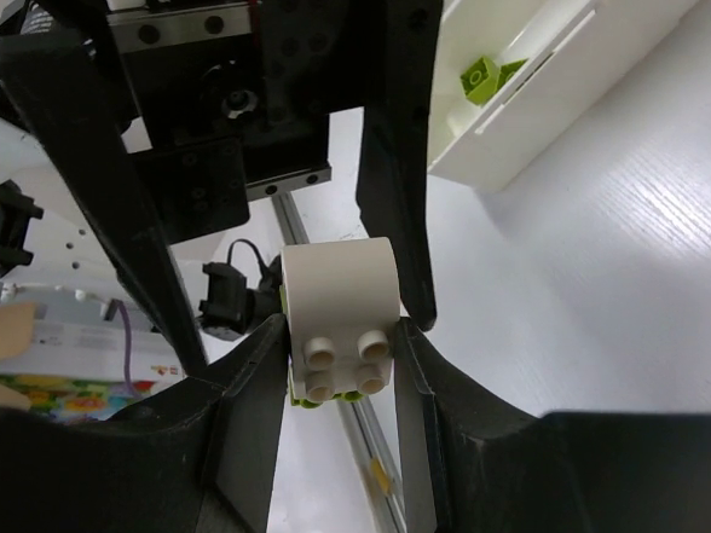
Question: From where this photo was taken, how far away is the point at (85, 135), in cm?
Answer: Its depth is about 12.9 cm.

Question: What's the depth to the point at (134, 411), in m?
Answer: Estimated at 0.073 m.

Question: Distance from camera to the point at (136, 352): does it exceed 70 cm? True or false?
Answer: true

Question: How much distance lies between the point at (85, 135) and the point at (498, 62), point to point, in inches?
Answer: Just about 17.0 in.

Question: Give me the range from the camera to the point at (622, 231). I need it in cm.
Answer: The point at (622, 231) sits about 34.0 cm away.

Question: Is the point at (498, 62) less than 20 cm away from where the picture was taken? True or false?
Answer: false

